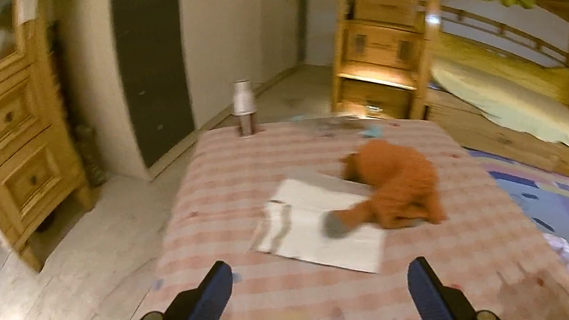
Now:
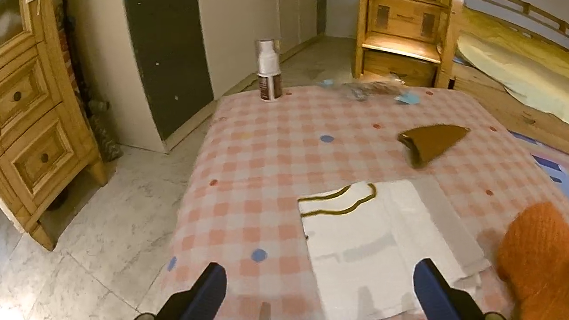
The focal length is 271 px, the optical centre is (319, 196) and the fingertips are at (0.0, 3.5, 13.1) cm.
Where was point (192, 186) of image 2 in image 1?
[175, 216]
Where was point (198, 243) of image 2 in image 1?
[179, 267]
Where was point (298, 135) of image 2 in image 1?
[269, 170]
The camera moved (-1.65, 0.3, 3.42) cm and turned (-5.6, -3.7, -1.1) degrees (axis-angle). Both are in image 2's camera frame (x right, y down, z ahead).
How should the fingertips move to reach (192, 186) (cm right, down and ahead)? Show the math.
Match in image 1: (175, 216)
Lens distortion: too large to triangulate
Depth by eye ≈ 26.1 cm
Right of the camera ≈ -13.3 cm
Down from the camera ≈ -1.1 cm
From the fingertips = (right, down, depth) - fingertips = (-13.3, -1.1, 26.1) - (0.0, 3.5, 13.1) = (-13.3, -4.6, 13.0) cm
Between the fingers? no
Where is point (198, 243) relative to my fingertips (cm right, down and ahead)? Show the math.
Match in image 1: (179, 267)
Lens distortion: too large to triangulate
Depth by eye ≈ 20.2 cm
Right of the camera ≈ -9.8 cm
Down from the camera ≈ 3.8 cm
From the fingertips = (right, down, depth) - fingertips = (-9.8, 3.8, 20.2) - (0.0, 3.5, 13.1) = (-9.8, 0.3, 7.1) cm
Between the fingers? no
